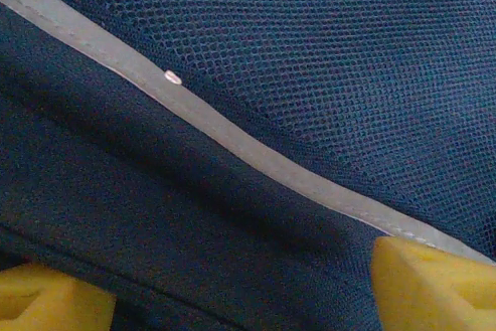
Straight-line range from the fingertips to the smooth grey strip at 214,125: 3cm.
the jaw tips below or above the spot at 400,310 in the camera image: Above.
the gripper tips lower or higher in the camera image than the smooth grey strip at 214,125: Lower.
